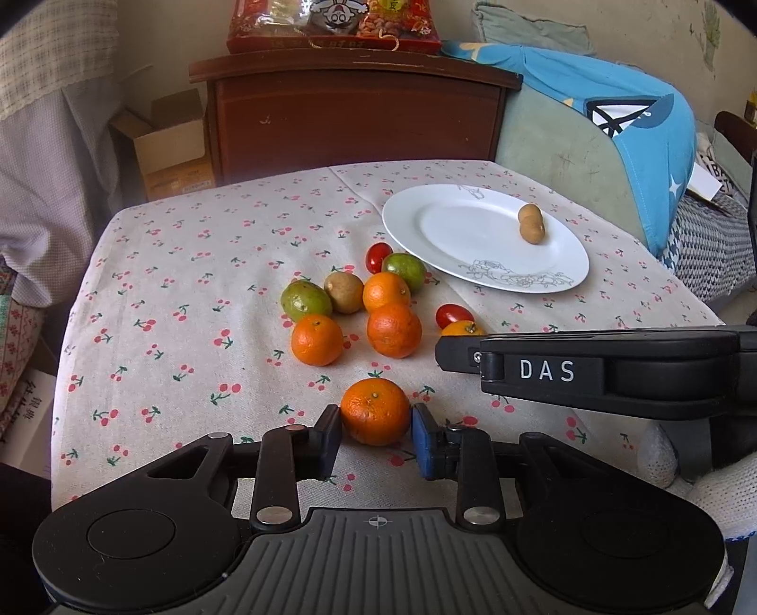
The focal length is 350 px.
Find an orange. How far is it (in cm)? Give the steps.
Position in the image: (375, 410)
Edges: (374, 377), (374, 446)
Apparent size = 446 − 377 = 69 px
Actual size ≈ 3.0 cm
Distance from the camera = focal length × actual size / apparent size = 350 × 3.0 / 69 = 15.2 cm
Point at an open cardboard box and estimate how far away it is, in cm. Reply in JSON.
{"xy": [165, 141], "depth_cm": 43.3}
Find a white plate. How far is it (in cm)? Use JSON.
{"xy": [453, 227], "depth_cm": 32.8}
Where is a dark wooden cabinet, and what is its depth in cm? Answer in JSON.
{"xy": [355, 109], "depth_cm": 41.5}
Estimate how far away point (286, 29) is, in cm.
43.7
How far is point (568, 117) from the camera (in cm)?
38.5
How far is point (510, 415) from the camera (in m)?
0.18
